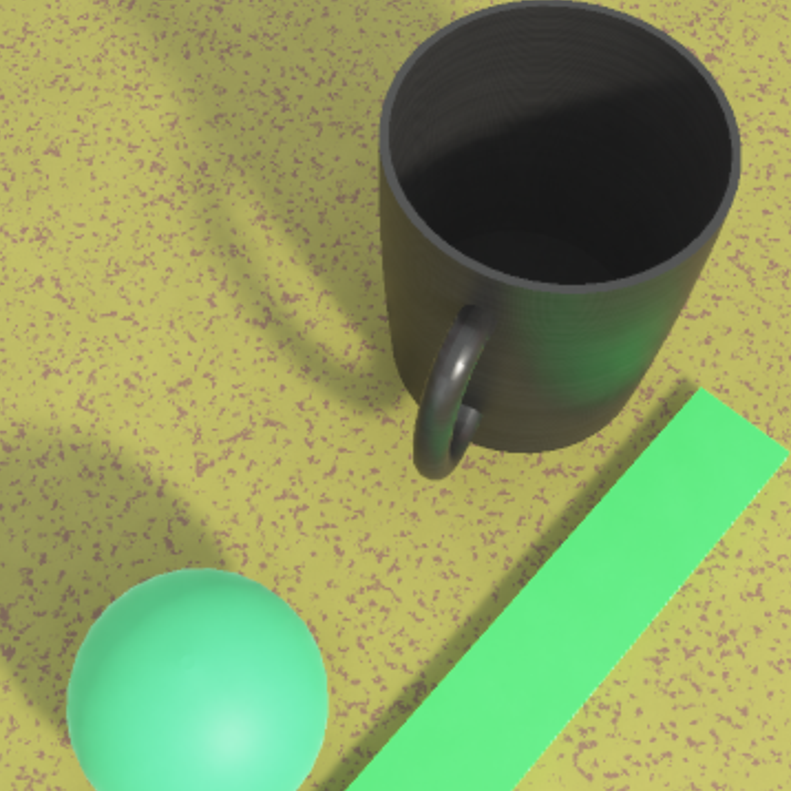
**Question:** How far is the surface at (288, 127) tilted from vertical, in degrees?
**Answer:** 90 deg.

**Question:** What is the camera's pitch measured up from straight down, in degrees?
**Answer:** 26 deg.

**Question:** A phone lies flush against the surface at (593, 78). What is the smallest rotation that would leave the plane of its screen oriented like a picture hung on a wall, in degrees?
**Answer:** 2 deg.

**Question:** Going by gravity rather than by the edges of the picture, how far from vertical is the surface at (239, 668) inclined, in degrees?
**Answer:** 67 deg.

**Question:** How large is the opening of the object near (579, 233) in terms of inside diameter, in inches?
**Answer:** 3.4 inches.

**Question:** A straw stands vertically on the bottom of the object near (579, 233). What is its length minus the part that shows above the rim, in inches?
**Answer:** 4.1 inches.

